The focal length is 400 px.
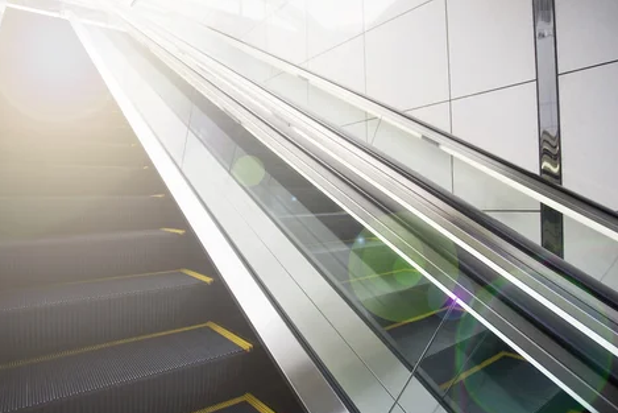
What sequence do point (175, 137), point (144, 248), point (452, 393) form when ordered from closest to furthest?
point (452, 393), point (144, 248), point (175, 137)

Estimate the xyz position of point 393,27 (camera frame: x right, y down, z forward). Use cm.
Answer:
(55, -119, 265)

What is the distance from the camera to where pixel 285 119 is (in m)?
1.74

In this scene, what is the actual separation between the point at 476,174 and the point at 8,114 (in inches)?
131

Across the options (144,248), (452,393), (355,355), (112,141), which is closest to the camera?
(452,393)

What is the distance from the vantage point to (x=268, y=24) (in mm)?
3872

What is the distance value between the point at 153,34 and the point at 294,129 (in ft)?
7.09

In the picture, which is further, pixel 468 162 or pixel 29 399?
pixel 468 162

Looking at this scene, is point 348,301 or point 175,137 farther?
point 175,137

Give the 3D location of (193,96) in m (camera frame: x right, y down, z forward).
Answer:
(-0.78, -0.73, 2.64)

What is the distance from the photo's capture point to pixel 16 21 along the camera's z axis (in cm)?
583

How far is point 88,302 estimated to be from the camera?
149 cm

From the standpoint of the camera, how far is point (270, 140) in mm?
1735

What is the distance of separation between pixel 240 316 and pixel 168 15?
5.63 metres

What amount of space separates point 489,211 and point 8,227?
241 centimetres

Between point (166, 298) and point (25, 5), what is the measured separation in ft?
23.7

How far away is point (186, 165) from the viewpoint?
94.7 inches

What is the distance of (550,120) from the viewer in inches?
75.2

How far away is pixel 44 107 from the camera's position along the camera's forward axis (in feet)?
10.6

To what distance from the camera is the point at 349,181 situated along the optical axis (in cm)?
134

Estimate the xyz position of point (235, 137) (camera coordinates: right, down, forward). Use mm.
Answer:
(-395, -365, 2110)

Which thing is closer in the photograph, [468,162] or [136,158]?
[468,162]

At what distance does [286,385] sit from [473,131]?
1.62m
